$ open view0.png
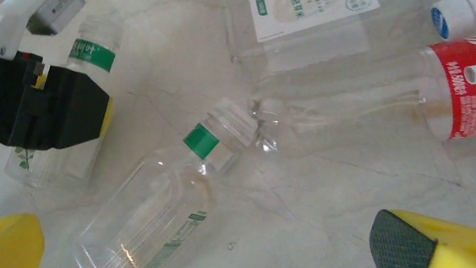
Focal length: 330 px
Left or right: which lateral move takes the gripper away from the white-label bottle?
left
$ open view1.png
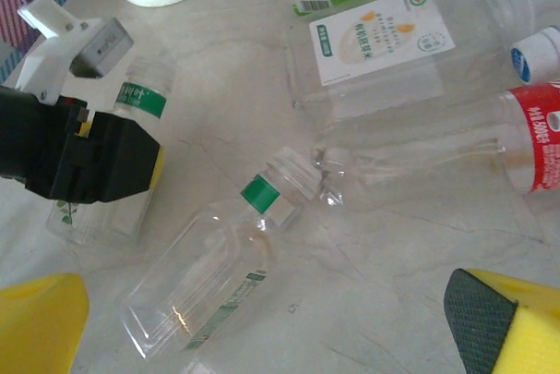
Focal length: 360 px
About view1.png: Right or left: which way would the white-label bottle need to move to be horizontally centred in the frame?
left
